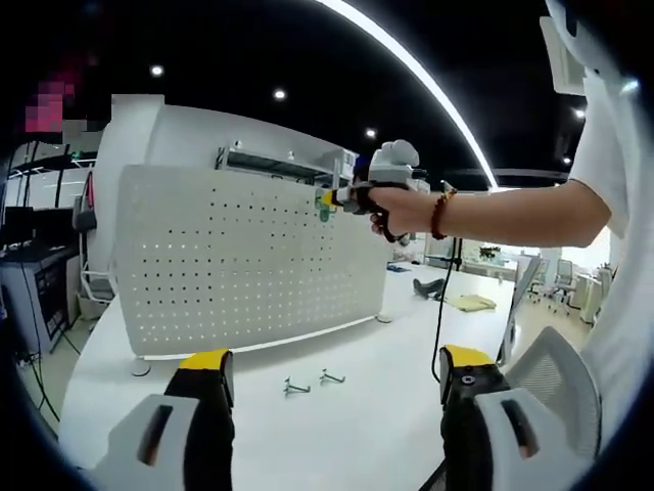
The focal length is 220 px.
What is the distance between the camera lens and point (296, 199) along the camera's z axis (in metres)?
0.454

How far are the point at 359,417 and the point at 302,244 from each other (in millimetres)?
365

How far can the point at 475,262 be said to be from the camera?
9.390ft

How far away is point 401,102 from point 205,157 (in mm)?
2817

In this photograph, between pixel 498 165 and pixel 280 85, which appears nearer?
pixel 280 85

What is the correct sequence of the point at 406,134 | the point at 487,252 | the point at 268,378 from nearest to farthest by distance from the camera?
the point at 268,378
the point at 487,252
the point at 406,134

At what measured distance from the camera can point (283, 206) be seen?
1.434 ft

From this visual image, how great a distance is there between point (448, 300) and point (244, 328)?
878 mm

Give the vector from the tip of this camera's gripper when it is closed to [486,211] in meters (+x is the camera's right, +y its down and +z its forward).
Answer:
(0.176, -0.094, 0.071)

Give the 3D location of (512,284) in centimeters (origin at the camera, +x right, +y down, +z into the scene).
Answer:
(146.7, 28.0, 129.2)

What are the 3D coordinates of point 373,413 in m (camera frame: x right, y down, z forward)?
(0.065, 0.259, 0.267)

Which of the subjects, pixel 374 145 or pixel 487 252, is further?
pixel 374 145

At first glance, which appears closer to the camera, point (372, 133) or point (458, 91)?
point (458, 91)

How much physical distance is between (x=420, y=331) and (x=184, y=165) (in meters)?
2.840

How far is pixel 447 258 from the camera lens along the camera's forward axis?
201.9 cm

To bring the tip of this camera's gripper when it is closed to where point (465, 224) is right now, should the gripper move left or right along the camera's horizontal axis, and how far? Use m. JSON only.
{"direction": "right", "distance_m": 0.157}

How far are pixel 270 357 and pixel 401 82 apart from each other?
3.094 metres

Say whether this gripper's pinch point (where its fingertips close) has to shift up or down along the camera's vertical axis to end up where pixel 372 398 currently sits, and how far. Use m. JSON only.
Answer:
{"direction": "down", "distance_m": 0.204}

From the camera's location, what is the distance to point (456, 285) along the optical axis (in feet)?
4.056

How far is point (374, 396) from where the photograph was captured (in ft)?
1.021

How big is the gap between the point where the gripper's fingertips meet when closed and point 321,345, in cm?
40.6

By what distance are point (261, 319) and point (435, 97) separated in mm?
2536

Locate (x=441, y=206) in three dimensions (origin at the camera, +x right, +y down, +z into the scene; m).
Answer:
(0.131, -0.053, 0.231)

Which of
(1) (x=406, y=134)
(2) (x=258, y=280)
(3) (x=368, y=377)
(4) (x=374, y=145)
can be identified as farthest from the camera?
(4) (x=374, y=145)

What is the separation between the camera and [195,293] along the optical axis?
340 mm

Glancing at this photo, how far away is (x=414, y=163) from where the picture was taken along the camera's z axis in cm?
29.6

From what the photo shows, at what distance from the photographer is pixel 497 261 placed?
294.8 cm
